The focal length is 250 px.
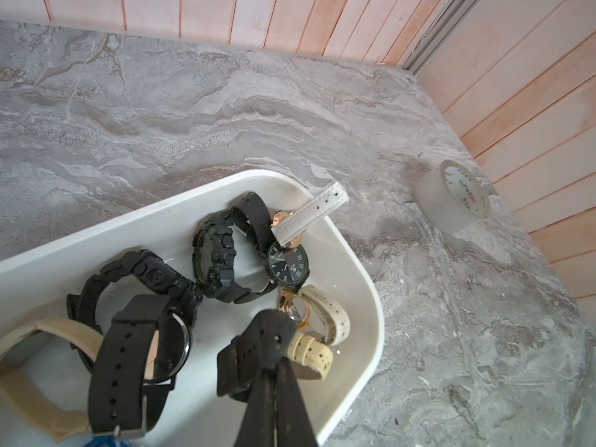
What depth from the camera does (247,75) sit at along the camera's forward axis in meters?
0.34

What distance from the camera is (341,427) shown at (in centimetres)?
20.7

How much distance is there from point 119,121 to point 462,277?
0.45 m

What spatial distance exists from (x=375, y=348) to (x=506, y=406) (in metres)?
0.24

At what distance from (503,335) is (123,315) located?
432 mm

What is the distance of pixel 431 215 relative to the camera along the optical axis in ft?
1.25

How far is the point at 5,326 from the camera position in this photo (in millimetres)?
115

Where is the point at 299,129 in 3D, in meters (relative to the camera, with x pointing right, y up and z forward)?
(0.000, 0.118, 0.342)

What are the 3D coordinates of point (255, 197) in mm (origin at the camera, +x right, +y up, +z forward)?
(-34, 19, 193)

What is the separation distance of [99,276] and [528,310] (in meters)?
0.54

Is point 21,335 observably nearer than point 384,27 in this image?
Yes

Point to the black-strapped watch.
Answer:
[240, 359]

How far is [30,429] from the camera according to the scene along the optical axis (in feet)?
0.41

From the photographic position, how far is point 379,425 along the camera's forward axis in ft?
0.73

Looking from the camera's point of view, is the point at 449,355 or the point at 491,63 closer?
the point at 449,355

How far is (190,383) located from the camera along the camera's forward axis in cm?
16.9

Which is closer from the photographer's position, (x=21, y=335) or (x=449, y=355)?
(x=21, y=335)

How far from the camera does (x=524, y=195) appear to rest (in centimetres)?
54.4
